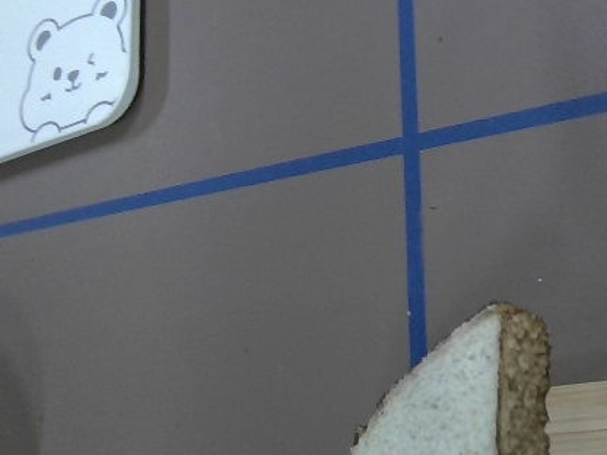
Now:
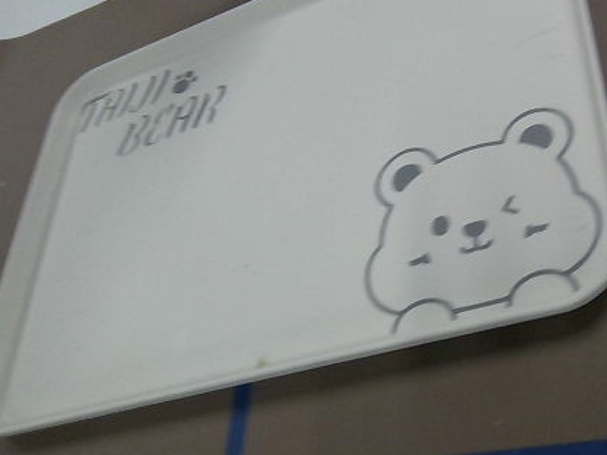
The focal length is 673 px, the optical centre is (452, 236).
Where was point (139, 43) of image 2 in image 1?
out of view
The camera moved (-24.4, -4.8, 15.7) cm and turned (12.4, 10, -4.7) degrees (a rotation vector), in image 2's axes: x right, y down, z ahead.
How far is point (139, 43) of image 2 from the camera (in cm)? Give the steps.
Match in image 1: out of view, so can't triangulate
Depth ≈ 46.8 cm
